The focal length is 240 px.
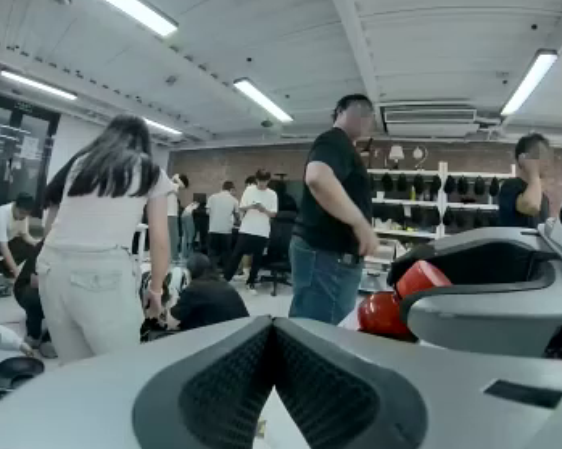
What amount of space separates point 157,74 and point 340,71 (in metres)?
2.57

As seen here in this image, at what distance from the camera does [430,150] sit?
3.46m

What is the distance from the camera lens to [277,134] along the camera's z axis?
466.2 cm

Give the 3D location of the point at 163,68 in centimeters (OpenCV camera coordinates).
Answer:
(-161.5, -208.2, 267.5)

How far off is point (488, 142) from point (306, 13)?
355.0 centimetres

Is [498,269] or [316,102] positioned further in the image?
[316,102]

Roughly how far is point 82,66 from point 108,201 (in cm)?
366.2

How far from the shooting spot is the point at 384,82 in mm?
2616

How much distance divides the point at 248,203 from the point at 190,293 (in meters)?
1.77

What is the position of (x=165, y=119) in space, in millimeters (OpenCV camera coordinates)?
(-2315, -2028, 4232)

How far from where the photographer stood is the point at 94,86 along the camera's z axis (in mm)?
2984

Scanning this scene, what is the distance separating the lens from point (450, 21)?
1.40m

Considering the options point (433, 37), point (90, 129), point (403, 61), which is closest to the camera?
point (433, 37)

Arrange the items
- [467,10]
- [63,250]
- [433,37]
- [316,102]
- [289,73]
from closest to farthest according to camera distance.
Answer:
[63,250], [467,10], [433,37], [289,73], [316,102]

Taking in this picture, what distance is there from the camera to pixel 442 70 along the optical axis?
210.8cm

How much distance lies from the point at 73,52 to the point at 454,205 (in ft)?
18.25

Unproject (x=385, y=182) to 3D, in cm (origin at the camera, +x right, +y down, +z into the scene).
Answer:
(149.5, -57.2, 325.8)

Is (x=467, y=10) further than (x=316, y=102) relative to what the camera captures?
No

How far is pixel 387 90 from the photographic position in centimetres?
279.3

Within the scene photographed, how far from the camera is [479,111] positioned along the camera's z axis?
109.05 inches

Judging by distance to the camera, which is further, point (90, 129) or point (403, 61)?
point (90, 129)

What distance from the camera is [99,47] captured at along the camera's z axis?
2098 millimetres

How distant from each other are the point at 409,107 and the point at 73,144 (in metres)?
6.24
